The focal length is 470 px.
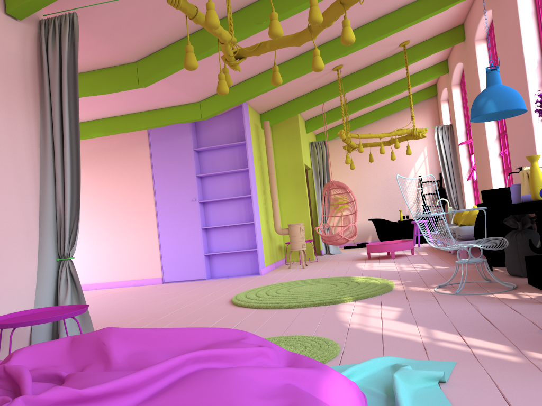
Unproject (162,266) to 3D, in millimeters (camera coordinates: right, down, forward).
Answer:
(-1966, 1045, 8486)

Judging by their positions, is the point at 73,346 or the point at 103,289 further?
the point at 103,289

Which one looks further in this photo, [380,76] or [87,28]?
[380,76]

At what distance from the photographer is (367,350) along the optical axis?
2952mm

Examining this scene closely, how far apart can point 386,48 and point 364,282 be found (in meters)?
4.73

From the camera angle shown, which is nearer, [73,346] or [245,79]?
[73,346]

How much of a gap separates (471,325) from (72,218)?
10.4 ft

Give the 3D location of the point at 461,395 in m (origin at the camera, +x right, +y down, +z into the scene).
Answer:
(0.85, 0.84, 2.10)

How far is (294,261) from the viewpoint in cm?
1017

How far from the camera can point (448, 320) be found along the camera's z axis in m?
3.50

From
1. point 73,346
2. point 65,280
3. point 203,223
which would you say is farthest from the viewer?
point 203,223

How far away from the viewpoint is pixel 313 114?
10945 millimetres

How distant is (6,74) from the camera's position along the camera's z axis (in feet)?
11.5

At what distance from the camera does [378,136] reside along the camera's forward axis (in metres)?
8.34

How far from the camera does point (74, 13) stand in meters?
3.87

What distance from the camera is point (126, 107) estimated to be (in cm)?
739

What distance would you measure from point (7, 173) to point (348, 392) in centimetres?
291

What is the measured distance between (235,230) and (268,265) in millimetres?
898

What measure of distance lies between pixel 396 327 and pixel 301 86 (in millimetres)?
6062

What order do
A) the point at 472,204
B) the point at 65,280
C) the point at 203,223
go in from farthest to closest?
1. the point at 472,204
2. the point at 203,223
3. the point at 65,280

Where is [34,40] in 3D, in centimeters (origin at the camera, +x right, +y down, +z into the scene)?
(-194, -138, 386)

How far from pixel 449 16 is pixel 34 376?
824 cm

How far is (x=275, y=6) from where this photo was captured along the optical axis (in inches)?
203
